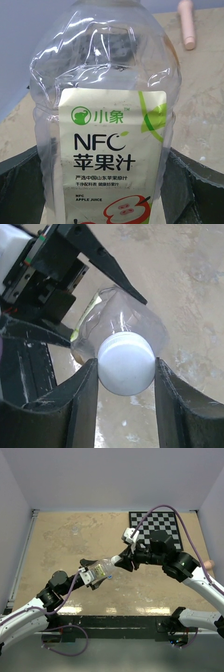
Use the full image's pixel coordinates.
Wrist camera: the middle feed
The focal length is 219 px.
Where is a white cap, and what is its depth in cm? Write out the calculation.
Position in the image: (126, 362)
Opposite edges: (126, 331), (126, 395)
Size in the image = 395 − 331 = 64 px
Actual size ≈ 4.1 cm
Depth = focal length × actual size / size in the image = 219 × 4.1 / 64 = 14.0 cm
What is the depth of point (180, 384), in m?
0.097
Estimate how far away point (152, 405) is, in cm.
42.9
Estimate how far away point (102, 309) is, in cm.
18.7
